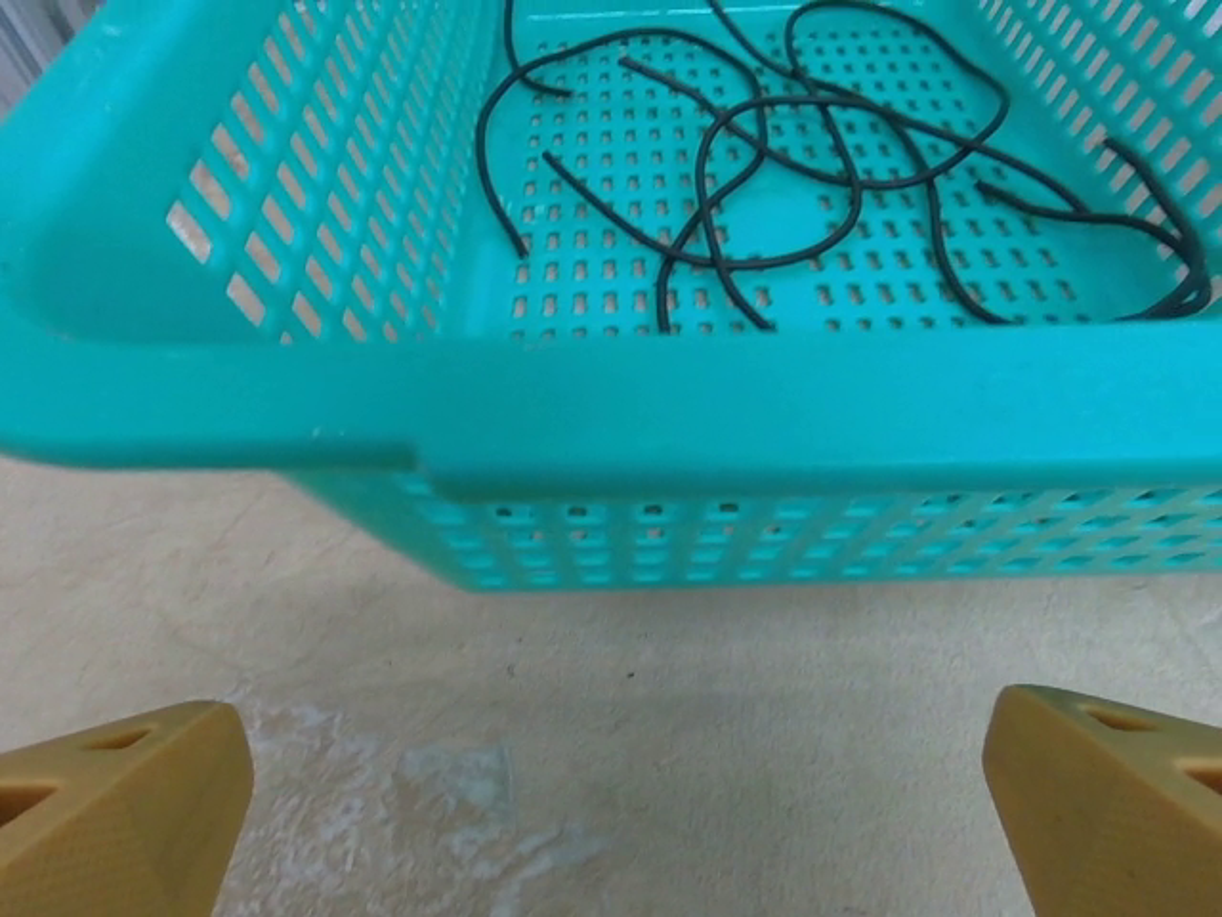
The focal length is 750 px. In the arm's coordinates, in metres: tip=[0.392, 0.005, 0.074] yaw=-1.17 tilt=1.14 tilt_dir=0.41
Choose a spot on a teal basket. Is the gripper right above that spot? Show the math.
Teal basket: pixel (273, 199)
Where the gripper would land: (617, 833)
Error right in the image ≈ -0.062 m
Error up in the image ≈ 0.090 m
Image right, in the arm's axes = (cos(yaw), sin(yaw)) = (cos(-1.17), sin(-1.17)) = (0.390, -0.921)
Image up, in the arm's axes = (-sin(yaw), cos(yaw)) = (0.921, 0.390)
Move = error right × image right + error up × image up = -0.062 × (0.390, -0.921) + 0.090 × (0.921, 0.390) = (0.059, 0.092) m
Target = tip + move = (0.392, 0.005) + (0.059, 0.092) = (0.451, 0.097) m
Distance to move = √(0.059² + 0.092²) = 0.109 m
Lined up (within 0.02 m)? 0.109 ≥ 0.02, so no
